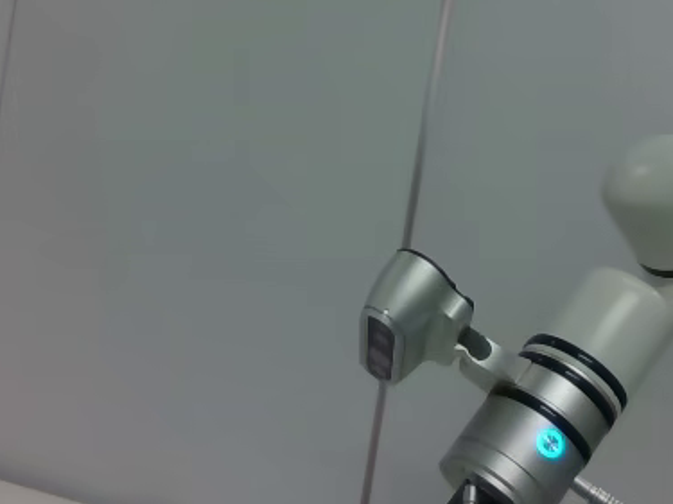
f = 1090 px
The camera sees point (499, 312) at a depth of 77.7cm.
Relative to the camera, point (465, 164) sits at a depth of 78.1cm.
Point (257, 479) lies at roughly 83.1cm from the camera.
The distance from the camera to point (128, 194) is 85.5cm.
Point (562, 479) and point (164, 24) differ in depth, and the closer of them is point (562, 479).
